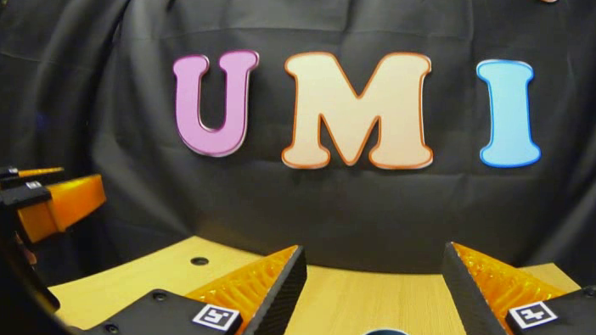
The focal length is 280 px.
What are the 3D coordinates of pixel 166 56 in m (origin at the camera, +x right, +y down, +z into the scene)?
(-0.398, -0.321, 0.648)

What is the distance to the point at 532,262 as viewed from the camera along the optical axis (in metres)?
0.54

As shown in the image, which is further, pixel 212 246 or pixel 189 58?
pixel 212 246

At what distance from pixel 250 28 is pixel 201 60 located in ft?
0.51

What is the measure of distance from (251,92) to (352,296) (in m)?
0.60

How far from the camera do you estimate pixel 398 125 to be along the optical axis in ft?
1.96

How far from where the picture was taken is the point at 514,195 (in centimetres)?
52.3

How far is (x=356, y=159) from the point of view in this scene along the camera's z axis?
63.7 cm

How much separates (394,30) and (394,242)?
2.052ft

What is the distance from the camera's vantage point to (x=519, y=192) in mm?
517

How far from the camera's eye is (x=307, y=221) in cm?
71.4

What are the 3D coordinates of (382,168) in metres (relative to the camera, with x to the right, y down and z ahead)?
(0.199, 0.004, 0.625)

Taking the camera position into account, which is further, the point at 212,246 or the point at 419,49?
the point at 212,246

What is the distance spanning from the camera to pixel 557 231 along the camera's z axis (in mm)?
497

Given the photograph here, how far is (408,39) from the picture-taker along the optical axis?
563 mm

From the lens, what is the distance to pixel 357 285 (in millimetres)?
625

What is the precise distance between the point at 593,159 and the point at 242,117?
3.200 ft

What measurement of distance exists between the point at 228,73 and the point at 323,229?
0.51 metres

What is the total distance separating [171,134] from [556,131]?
1.02 meters

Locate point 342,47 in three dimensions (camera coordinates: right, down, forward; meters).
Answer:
(0.097, -0.333, 0.606)

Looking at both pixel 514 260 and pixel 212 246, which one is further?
pixel 212 246
